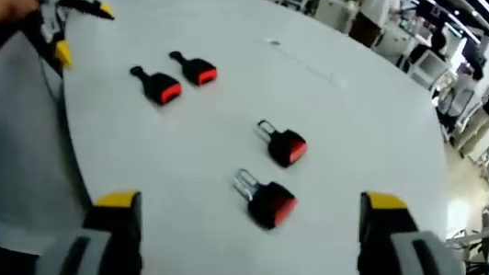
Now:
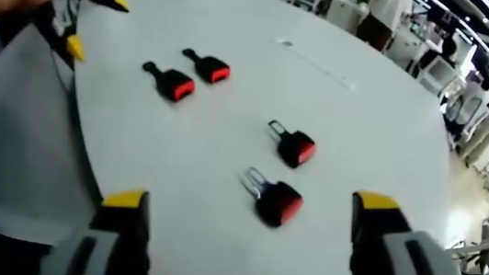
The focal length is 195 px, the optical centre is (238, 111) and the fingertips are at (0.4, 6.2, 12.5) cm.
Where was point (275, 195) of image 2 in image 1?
[267, 196]
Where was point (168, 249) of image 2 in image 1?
[161, 253]
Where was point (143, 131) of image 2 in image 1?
[131, 136]
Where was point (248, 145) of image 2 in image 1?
[238, 147]
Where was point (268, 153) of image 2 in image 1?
[259, 153]
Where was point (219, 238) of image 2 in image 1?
[212, 242]
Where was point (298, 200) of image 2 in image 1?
[291, 200]
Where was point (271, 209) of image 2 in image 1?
[264, 210]
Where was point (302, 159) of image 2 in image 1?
[294, 158]
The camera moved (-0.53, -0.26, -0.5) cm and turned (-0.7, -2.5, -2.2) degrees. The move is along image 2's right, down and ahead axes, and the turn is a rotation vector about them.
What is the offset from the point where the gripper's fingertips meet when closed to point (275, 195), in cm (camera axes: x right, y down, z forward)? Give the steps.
In image 1: (267, 196)
Lens distortion: small
Without the rotation = (267, 196) rotated by (0.7, 2.5, 2.2) degrees = (272, 195)
Disparity in x = 272 - 275 = -3 px, too small to triangulate
Depth by eye ~ 22.9 cm
Right of the camera ~ 4.6 cm
Down from the camera ~ 10.6 cm
Offset = (right, down, depth) - fingertips = (4.6, 10.6, 22.9) - (0.4, 6.2, 12.5) = (4.2, 4.4, 10.4) cm
Would the fingertips close on that exact spot? no
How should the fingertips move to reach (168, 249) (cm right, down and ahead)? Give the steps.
In image 1: (161, 253)
Lens distortion: too large to triangulate
Depth by eye ~ 17.7 cm
Right of the camera ~ -8.3 cm
Down from the camera ~ 16.4 cm
Offset = (right, down, depth) - fingertips = (-8.3, 16.4, 17.7) - (0.4, 6.2, 12.5) = (-8.7, 10.2, 5.2) cm
Would the fingertips close on that exact spot? no
